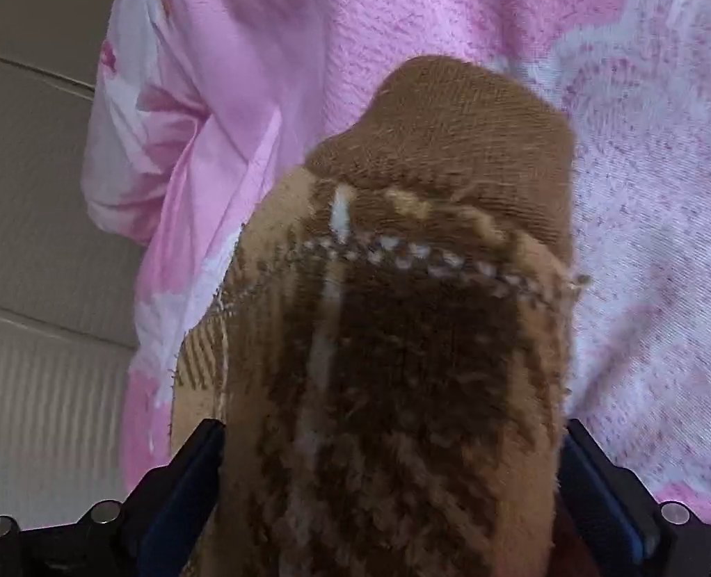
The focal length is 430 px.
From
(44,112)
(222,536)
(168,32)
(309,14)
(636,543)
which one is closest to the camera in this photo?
(636,543)

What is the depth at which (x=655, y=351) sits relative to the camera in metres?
0.068

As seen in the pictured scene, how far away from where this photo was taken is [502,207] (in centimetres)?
7.4

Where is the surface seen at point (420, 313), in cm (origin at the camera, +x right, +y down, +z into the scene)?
(1.1, 0.4, 7.2)

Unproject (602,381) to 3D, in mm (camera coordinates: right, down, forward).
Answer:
(52, 19, 78)

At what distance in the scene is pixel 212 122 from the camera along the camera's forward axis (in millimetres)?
333

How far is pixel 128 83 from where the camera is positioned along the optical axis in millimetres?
431

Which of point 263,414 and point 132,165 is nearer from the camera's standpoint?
point 263,414

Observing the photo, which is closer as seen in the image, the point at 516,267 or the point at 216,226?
the point at 516,267

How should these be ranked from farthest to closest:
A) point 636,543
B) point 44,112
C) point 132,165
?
point 44,112 > point 132,165 > point 636,543

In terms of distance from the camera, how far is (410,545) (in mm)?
62

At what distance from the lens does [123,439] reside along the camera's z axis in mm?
603

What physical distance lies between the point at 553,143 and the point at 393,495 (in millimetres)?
76

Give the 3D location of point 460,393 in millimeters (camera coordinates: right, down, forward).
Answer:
(17, 17, 68)

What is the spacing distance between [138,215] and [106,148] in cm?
12.1

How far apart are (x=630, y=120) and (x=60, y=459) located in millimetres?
1450

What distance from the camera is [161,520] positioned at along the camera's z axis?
0.228ft

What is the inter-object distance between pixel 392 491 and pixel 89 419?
1376 millimetres

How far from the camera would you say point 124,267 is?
4.231 feet

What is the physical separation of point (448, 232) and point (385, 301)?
1.6cm

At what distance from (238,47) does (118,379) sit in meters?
1.248

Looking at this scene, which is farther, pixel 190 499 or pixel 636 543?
pixel 190 499

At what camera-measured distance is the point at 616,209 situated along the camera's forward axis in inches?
3.03
